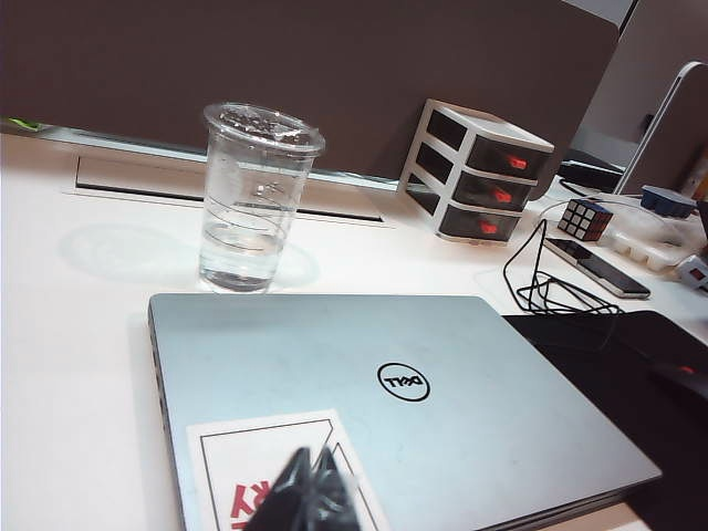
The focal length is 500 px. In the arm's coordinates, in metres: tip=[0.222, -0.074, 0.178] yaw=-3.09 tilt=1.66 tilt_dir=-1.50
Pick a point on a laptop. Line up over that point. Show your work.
Laptop: at (488, 445)
Going straight down, the gripper lands: below the image
Offset right in the image: about 0.129 m
Offset up in the image: about 0.185 m
Image right, in the arm's axes = (cos(yaw), sin(yaw)) = (cos(-3.09), sin(-3.09)) = (-0.999, -0.052)
Image up, in the arm's axes = (-sin(yaw), cos(yaw)) = (0.052, -0.999)
Move = offset right * image right + offset up * image up = 0.129 * (-0.999, -0.052) + 0.185 * (0.052, -0.999) = (-0.119, -0.192) m
New position = tip + move = (0.222, -0.074) + (-0.119, -0.192) = (0.103, -0.266) m
Length of the move = sqrt((-0.119)^2 + (-0.192)^2) = 0.226 m
Lined up before the move (within 0.02 m)? 0.226 >= 0.02, so no
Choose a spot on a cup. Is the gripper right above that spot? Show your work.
Cup: at (263, 149)
Going straight down, the gripper lands: below the image
Offset right in the image: about -0.064 m
Offset up in the image: about 0.294 m
Image right, in the arm's axes = (cos(yaw), sin(yaw)) = (cos(-3.09), sin(-3.09)) = (-0.999, -0.052)
Image up, in the arm's axes = (-sin(yaw), cos(yaw)) = (0.052, -0.999)
Move = offset right * image right + offset up * image up = -0.064 * (-0.999, -0.052) + 0.294 * (0.052, -0.999) = (0.079, -0.290) m
New position = tip + move = (0.222, -0.074) + (0.079, -0.290) = (0.301, -0.364) m
Length of the move = sqrt(0.079^2 + (-0.290)^2) = 0.301 m
Lined up (within 0.02 m)? 0.301 >= 0.02, so no
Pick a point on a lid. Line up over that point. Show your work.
Lid: at (259, 126)
Going straight down, the gripper lands: below the image
Offset right in the image: about -0.073 m
Offset up in the image: about 0.313 m
Image right, in the arm's axes = (cos(yaw), sin(yaw)) = (cos(-3.09), sin(-3.09)) = (-0.999, -0.052)
Image up, in the arm's axes = (-sin(yaw), cos(yaw)) = (0.052, -0.999)
Move = offset right * image right + offset up * image up = -0.073 * (-0.999, -0.052) + 0.313 * (0.052, -0.999) = (0.089, -0.309) m
New position = tip + move = (0.222, -0.074) + (0.089, -0.309) = (0.311, -0.383) m
Length of the move = sqrt(0.089^2 + (-0.309)^2) = 0.322 m
Lined up before the move (within 0.02 m)? 0.322 >= 0.02, so no
